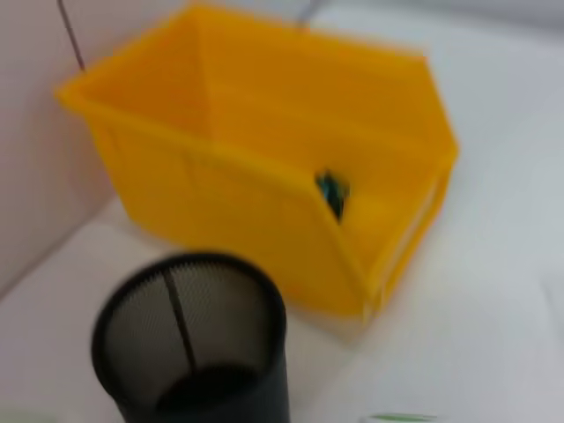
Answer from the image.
Prompt: I need to know: is the point at (418, 251) over 200 millimeters from the camera?
Response: yes

Prompt: Which is closest to the camera between the point at (216, 129) and the point at (22, 138)?
Response: the point at (22, 138)

Prompt: Is the point at (536, 17) in front of the point at (550, 322), as seen from the camera?
Response: no

Prompt: Give the depth of the point at (268, 48) relative to the camera. No need to be exact.
Response: approx. 366 millimeters

